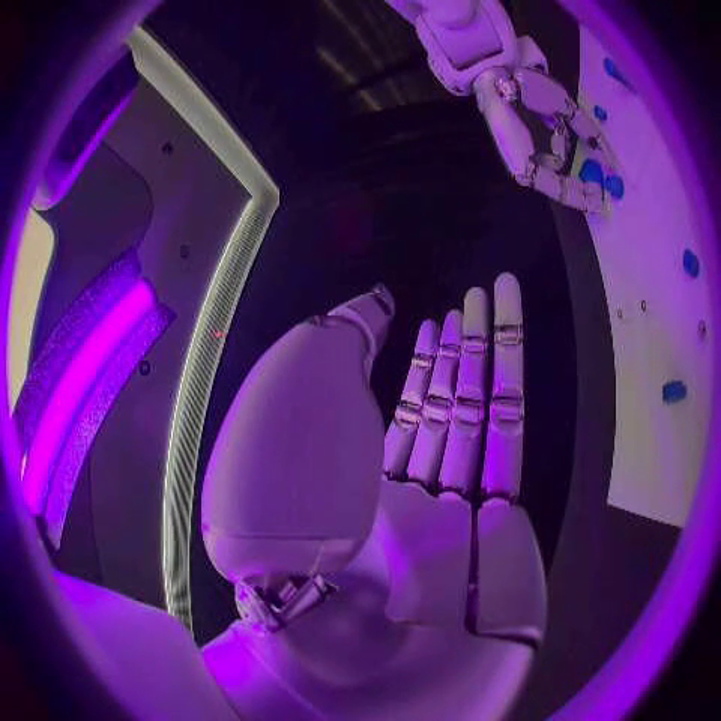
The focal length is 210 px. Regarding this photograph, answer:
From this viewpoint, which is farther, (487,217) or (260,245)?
(260,245)

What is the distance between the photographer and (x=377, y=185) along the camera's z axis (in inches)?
38.03

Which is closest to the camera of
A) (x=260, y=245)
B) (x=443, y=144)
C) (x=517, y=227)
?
(x=517, y=227)

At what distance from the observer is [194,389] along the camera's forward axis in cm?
98.3

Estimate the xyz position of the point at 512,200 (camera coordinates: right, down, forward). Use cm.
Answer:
(65.1, -55.5, 63.3)

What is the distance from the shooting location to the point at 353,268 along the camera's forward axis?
86.8 cm

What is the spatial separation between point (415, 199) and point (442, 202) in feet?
0.440

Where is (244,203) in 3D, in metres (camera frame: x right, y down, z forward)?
(-0.866, -0.908, 1.155)

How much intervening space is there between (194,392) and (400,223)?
1381 mm

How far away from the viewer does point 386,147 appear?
1.041 meters

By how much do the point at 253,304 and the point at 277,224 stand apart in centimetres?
55.6

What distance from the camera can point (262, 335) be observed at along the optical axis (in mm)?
999

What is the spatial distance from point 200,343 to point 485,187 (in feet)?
5.577

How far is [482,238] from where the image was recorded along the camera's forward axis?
658 mm

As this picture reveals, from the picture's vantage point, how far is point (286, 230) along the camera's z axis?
3.962 ft

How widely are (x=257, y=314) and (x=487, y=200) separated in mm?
1271

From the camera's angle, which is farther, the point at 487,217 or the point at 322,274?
the point at 322,274

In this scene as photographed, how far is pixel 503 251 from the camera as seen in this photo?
0.597 meters

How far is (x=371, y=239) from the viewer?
0.873 meters

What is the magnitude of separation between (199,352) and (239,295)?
0.417m

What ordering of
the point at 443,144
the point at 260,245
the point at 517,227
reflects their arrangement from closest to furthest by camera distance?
the point at 517,227, the point at 443,144, the point at 260,245

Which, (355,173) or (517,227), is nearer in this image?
(517,227)

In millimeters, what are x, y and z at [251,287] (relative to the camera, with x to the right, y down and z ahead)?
(-739, -381, 1190)
